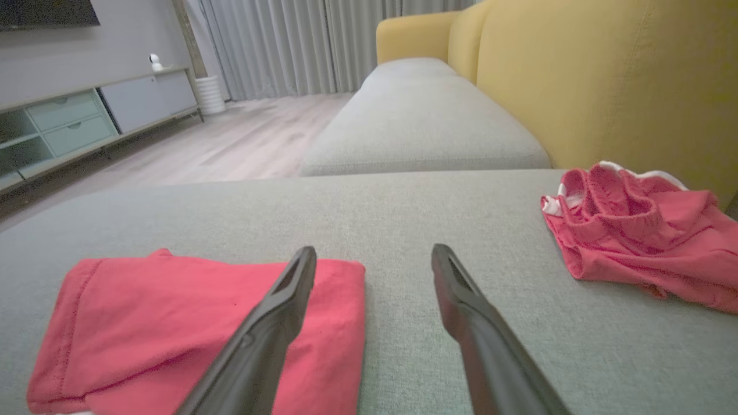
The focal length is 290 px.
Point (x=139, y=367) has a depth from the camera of 15.6 centimeters.
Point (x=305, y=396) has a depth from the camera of 14.0 centimeters.
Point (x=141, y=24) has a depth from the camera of 255.0 centimeters.
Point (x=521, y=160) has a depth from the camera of 57.8 centimeters.
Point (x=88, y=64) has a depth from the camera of 210.6 centimeters.
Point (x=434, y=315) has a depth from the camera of 20.5 centimeters.
